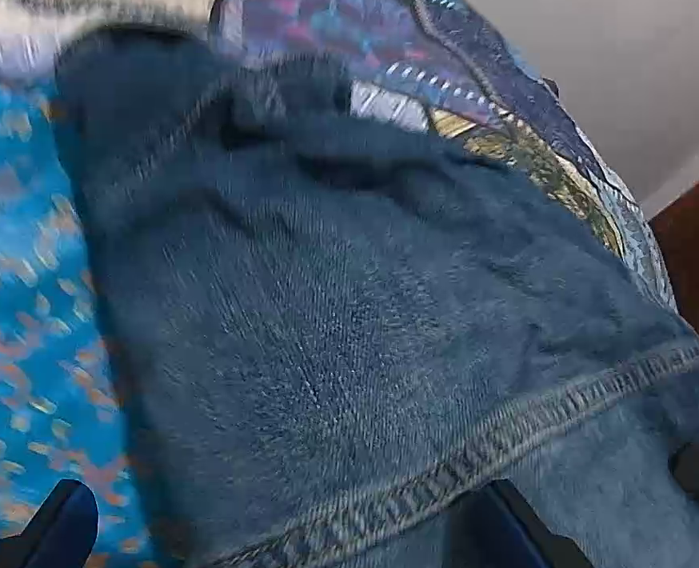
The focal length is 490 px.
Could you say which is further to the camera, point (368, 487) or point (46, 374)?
point (46, 374)

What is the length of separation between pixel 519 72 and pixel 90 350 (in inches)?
20.82

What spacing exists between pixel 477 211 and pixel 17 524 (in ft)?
0.675

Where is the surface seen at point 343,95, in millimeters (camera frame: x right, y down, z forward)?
(-1, -86, 213)

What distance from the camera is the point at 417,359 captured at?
0.137 m

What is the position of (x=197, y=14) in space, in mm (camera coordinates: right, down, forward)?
(-104, -204, 313)

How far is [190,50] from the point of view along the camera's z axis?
17.4 centimetres

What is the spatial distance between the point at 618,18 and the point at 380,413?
5.727 ft

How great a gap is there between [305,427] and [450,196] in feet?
0.330

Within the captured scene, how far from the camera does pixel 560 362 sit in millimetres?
156

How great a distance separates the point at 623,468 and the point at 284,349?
12.2 cm

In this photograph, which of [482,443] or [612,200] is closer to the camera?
[482,443]

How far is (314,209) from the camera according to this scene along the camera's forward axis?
0.157m

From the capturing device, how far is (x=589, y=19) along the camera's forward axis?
130.2 cm

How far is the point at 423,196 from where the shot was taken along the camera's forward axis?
0.567 ft

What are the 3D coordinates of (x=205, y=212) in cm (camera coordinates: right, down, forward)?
(-4.6, -2.4, 15.4)

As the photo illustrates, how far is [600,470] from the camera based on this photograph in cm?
13.7

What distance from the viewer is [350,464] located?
0.115 metres

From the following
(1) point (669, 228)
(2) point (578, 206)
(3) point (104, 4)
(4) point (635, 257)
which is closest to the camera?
(3) point (104, 4)

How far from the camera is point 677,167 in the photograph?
1865 millimetres

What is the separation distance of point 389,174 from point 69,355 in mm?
141

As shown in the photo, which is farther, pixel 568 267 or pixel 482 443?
pixel 568 267

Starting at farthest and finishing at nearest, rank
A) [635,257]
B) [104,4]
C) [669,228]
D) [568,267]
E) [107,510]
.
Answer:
1. [669,228]
2. [635,257]
3. [104,4]
4. [568,267]
5. [107,510]
